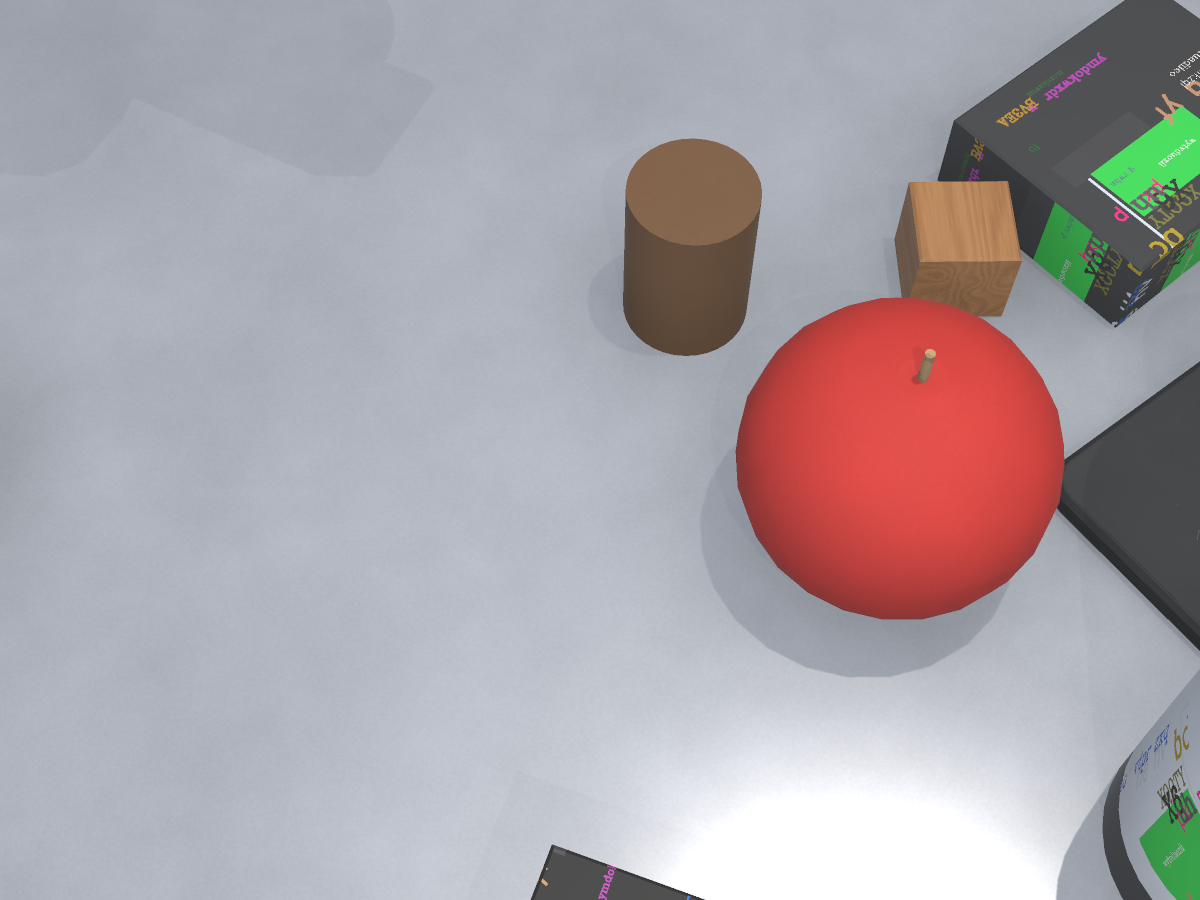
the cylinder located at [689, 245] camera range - 43cm
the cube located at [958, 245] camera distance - 46cm
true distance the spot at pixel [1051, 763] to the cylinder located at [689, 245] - 16cm
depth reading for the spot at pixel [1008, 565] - 39cm
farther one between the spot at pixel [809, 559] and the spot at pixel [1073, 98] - The spot at pixel [1073, 98]
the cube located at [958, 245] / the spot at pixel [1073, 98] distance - 7cm
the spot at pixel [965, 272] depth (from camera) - 46cm
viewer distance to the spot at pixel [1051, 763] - 41cm
